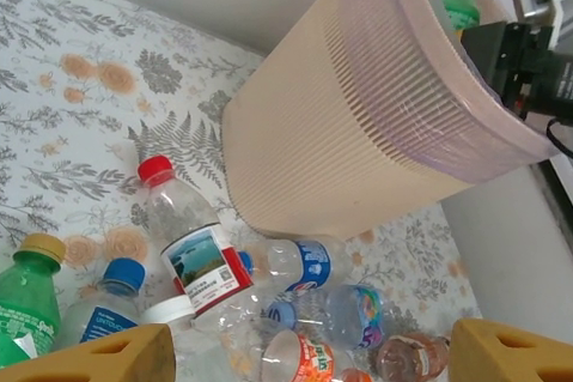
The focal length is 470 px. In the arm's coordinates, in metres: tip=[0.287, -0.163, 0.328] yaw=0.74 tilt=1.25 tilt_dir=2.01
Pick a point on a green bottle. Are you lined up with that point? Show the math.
Green bottle: at (5, 323)
Going straight down, the gripper lands: below the picture
Gap right in the picture: about -0.021 m
Gap up in the picture: about 0.076 m
Picture right, in the arm's axes = (cos(yaw), sin(yaw)) = (cos(0.74), sin(0.74)) = (0.738, 0.674)
Picture up, in the arm's axes = (-sin(yaw), cos(yaw)) = (-0.674, 0.738)
Move = gap right * picture right + gap up * picture up = -0.021 * (0.738, 0.674) + 0.076 * (-0.674, 0.738) = (-0.067, 0.042) m
New position = tip + move = (0.287, -0.163) + (-0.067, 0.042) = (0.220, -0.121) m
Length of the move = sqrt((-0.067)^2 + 0.042^2) = 0.079 m
Lined up (within 0.02 m)? 0.079 >= 0.02, so no
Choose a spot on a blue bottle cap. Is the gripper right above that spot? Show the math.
Blue bottle cap: at (122, 270)
Going straight down, the gripper lands: below the picture
Gap right in the picture: about 0.047 m
Gap up in the picture: about 0.144 m
Picture right, in the arm's axes = (cos(yaw), sin(yaw)) = (cos(0.74), sin(0.74)) = (0.738, 0.674)
Picture up, in the arm's axes = (-sin(yaw), cos(yaw)) = (-0.674, 0.738)
Move = gap right * picture right + gap up * picture up = 0.047 * (0.738, 0.674) + 0.144 * (-0.674, 0.738) = (-0.062, 0.138) m
New position = tip + move = (0.287, -0.163) + (-0.062, 0.138) = (0.225, -0.025) m
Length of the move = sqrt((-0.062)^2 + 0.138^2) = 0.151 m
Lined up (within 0.02 m)? 0.151 >= 0.02, so no
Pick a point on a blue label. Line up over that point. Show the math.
Blue label: at (316, 261)
Going straight down, the gripper lands: below the picture
Gap right in the picture: about 0.240 m
Gap up in the picture: about 0.214 m
Picture right, in the arm's axes = (cos(yaw), sin(yaw)) = (cos(0.74), sin(0.74)) = (0.738, 0.674)
Picture up, in the arm's axes = (-sin(yaw), cos(yaw)) = (-0.674, 0.738)
Move = gap right * picture right + gap up * picture up = 0.240 * (0.738, 0.674) + 0.214 * (-0.674, 0.738) = (0.033, 0.320) m
New position = tip + move = (0.287, -0.163) + (0.033, 0.320) = (0.320, 0.157) m
Length of the move = sqrt(0.033^2 + 0.320^2) = 0.322 m
Lined up before moving (within 0.02 m)? 0.322 >= 0.02, so no
